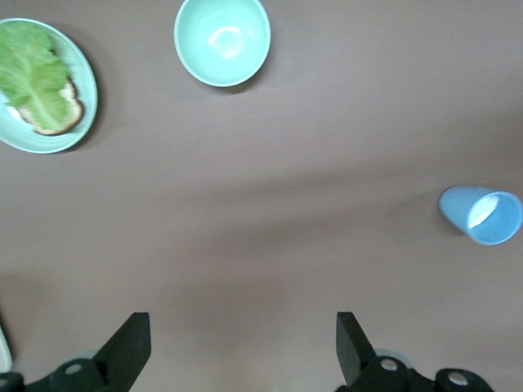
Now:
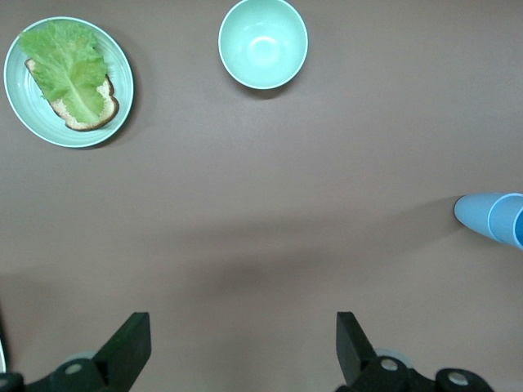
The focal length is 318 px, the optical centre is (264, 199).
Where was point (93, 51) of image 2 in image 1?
[50, 54]
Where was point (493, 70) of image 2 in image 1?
[485, 48]
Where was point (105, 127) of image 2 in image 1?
[74, 131]
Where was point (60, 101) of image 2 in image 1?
[24, 107]
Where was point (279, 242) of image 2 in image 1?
[256, 239]
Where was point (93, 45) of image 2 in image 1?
[49, 47]
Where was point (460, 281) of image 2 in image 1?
[447, 274]
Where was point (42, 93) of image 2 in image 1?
[6, 100]
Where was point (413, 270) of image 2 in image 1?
[397, 264]
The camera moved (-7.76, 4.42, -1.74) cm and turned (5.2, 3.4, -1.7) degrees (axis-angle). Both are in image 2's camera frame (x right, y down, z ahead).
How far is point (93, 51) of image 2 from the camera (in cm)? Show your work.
Same point in image 1: (50, 54)
Lens distortion: small
Corrected for the turn = (50, 54) rotated by (-5.2, -3.4, 1.7) degrees = (34, 76)
Parallax in x = 34 - 93 = -59 px
Pixels from centre = 34 - 264 = -230 px
Depth = (focal length * move right - pixels from centre * move ahead) / parallax = (318 * (-7.76) - (-230) * (-1.74)) / (-59) = (-2467.68 - 400.2) / (-59) = -2867.88 / (-59) = 48.6 cm
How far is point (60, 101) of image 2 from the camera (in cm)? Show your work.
Same point in image 1: (24, 107)
Lens distortion: small
Corrected for the turn = (24, 107) rotated by (-5.2, -3.4, 1.7) degrees = (2, 127)
Parallax in x = 2 - 60 = -58 px
Pixels from centre = 2 - 264 = -262 px
Depth = (focal length * move right - pixels from centre * move ahead) / parallax = (318 * (-7.76) - (-262) * (-1.74)) / (-58) = (-2467.68 - 455.88) / (-58) = -2923.56 / (-58) = 50.4 cm
